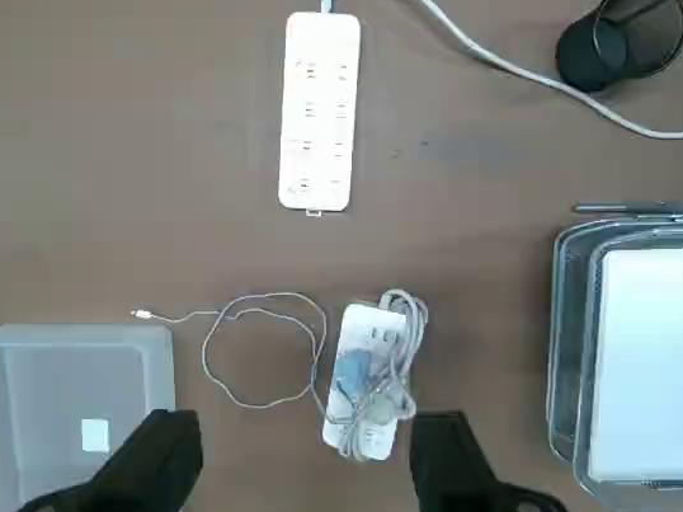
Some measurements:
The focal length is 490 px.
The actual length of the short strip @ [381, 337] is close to 211mm.
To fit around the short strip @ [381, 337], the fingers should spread 86mm.
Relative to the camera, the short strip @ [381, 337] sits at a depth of 571mm.
